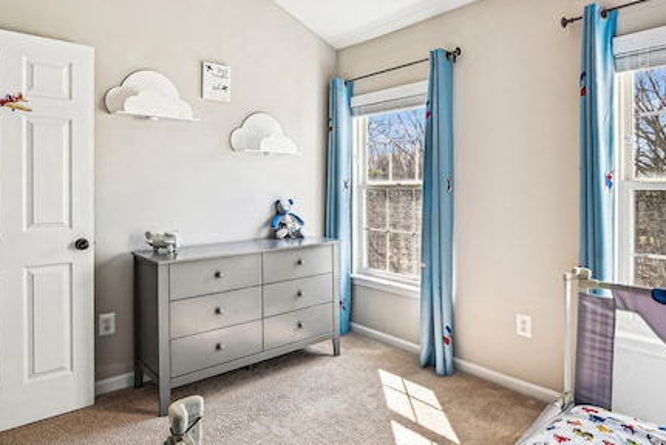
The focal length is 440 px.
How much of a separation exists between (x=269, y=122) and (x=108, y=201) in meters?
1.28

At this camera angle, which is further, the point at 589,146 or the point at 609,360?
the point at 589,146

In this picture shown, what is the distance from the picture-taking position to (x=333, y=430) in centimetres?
236

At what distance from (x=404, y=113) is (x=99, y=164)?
2166 millimetres

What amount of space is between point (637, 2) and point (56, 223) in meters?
3.23

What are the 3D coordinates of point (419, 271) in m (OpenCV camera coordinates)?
(0.65, 0.36, 3.39)

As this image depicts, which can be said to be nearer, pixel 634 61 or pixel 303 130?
pixel 634 61

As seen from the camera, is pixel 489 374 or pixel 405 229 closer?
pixel 489 374

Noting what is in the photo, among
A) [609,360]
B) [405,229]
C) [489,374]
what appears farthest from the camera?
[405,229]

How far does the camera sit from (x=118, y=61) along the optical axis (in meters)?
2.67

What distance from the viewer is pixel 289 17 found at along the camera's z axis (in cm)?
345

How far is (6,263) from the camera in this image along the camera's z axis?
2286 mm

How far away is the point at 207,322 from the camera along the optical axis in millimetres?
2667

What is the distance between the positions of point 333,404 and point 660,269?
73.2 inches

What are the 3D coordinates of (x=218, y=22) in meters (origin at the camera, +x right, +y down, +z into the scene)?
(-0.82, -1.44, 3.07)

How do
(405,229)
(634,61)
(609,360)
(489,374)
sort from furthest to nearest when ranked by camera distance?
1. (405,229)
2. (489,374)
3. (634,61)
4. (609,360)

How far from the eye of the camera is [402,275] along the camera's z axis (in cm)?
353

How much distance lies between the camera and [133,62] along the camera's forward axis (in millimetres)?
2726

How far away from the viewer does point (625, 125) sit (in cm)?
229

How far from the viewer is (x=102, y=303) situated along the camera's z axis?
2711 mm

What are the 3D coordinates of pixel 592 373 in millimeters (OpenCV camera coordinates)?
(1052, 604, 1859)

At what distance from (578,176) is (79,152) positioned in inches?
109

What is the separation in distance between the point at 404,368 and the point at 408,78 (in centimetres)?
208
